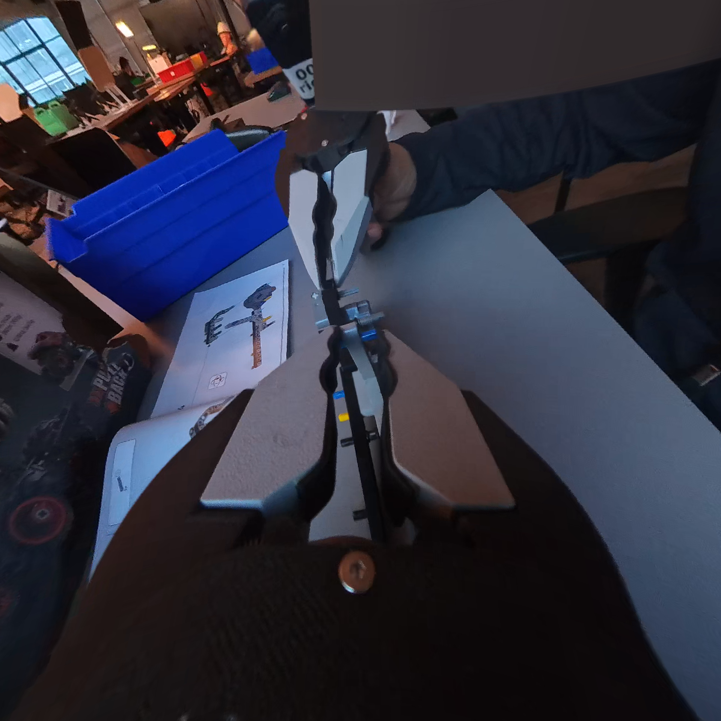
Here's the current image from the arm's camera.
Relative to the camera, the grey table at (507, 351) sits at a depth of 21.1 cm.
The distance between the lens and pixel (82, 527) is 20.0 cm.
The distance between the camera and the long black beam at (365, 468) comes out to 15.3 cm.
